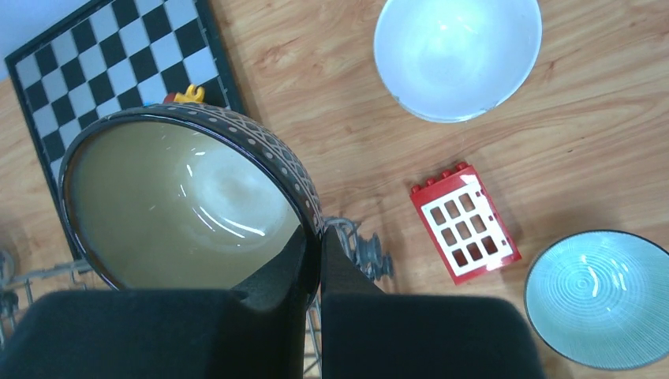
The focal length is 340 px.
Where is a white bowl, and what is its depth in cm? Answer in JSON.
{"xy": [456, 46], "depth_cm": 28.6}
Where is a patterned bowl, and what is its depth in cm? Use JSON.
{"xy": [598, 284], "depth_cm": 29.3}
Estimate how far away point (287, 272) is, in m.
0.090
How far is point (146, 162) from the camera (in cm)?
15.5
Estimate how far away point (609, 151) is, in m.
0.304
